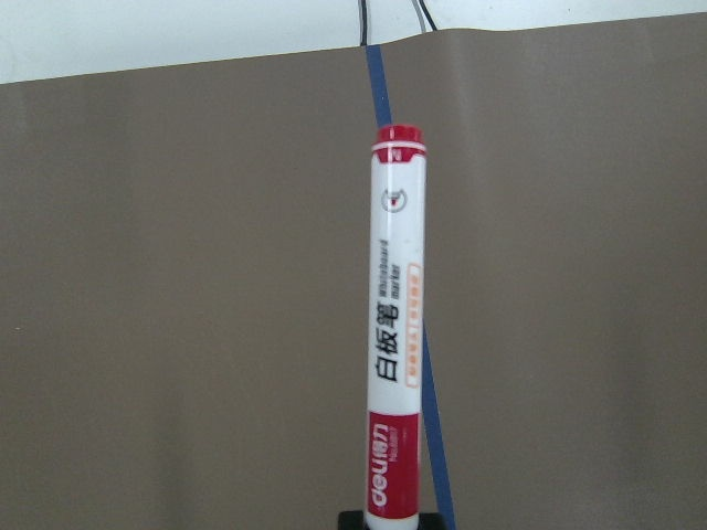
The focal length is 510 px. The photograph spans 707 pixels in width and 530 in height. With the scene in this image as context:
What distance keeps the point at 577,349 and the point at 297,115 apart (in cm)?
23.5

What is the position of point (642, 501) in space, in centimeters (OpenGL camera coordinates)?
(18.3, -14.9, -32.4)

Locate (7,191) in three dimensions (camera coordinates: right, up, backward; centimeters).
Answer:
(-21.8, 4.8, -32.1)

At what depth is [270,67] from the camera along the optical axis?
0.336 m

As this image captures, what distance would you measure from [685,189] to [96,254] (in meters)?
0.383

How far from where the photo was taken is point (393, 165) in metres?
0.115

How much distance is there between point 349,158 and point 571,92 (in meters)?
0.152

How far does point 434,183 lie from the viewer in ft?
1.073

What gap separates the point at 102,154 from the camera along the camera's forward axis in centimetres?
32.7

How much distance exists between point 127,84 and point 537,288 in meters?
0.294

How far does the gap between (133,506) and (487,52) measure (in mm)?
362

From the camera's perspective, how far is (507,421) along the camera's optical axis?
32.1 centimetres

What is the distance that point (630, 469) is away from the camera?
1.066 feet

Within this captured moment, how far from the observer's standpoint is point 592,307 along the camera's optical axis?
12.98 inches

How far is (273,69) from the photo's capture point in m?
0.336

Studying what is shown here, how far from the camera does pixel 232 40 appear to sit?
0.406 meters

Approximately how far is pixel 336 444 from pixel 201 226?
0.163m

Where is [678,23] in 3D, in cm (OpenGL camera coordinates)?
(21.8, 16.3, -34.1)
